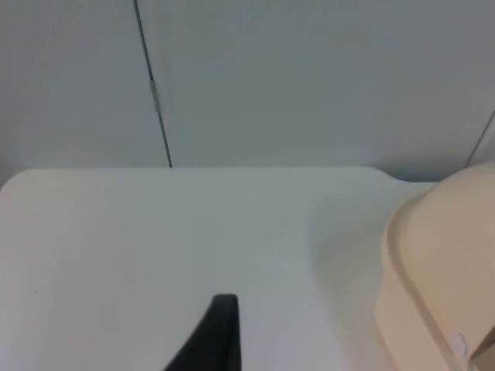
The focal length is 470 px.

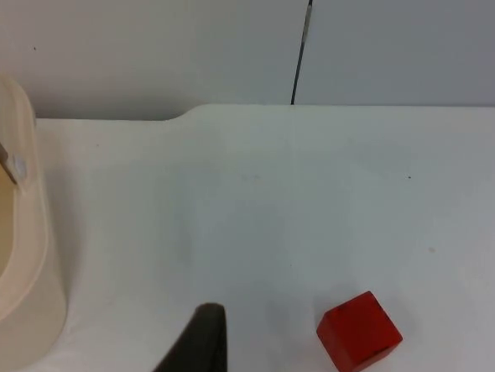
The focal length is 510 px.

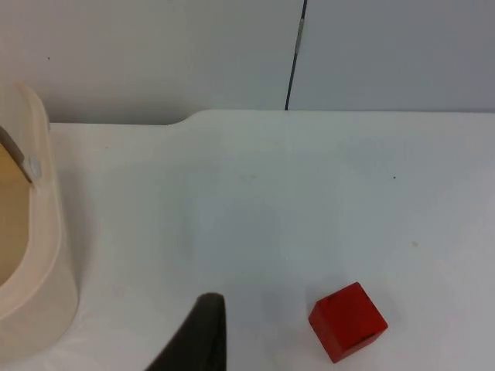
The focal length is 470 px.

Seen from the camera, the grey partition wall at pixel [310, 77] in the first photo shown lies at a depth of 527 millimeters.
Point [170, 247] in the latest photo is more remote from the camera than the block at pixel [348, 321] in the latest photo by 90 millimeters.
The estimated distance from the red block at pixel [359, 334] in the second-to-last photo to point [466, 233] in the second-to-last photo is 205 millimeters.
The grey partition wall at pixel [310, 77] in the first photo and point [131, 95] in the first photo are 202 millimeters apart.
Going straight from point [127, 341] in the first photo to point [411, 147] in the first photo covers 420 millimeters.
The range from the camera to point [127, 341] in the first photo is 487 millimeters.
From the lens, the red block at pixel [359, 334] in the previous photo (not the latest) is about 437 millimeters away.
